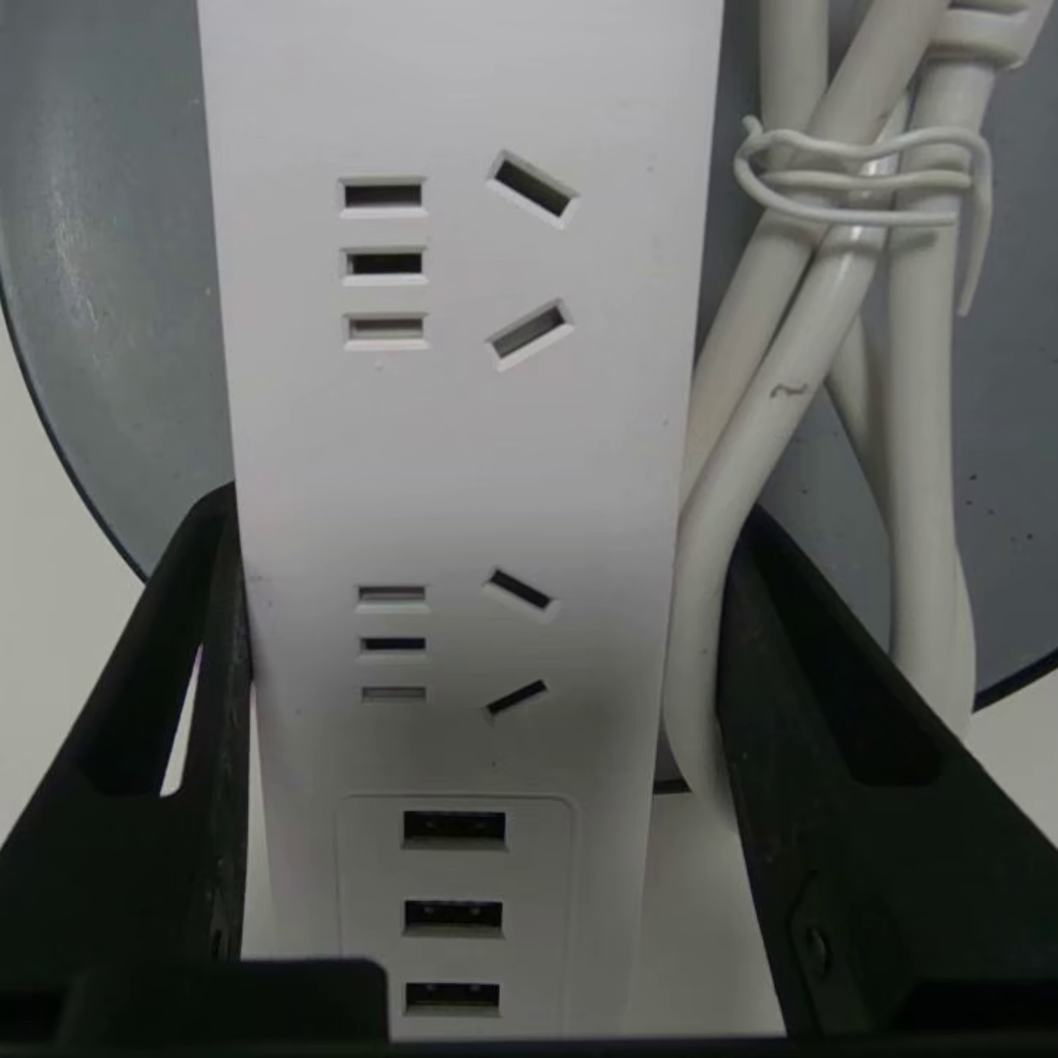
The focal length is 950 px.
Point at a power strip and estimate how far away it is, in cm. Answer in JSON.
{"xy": [460, 144], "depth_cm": 8.8}
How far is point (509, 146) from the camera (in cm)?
8.8
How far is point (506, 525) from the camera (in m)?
0.10
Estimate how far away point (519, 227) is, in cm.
9.0
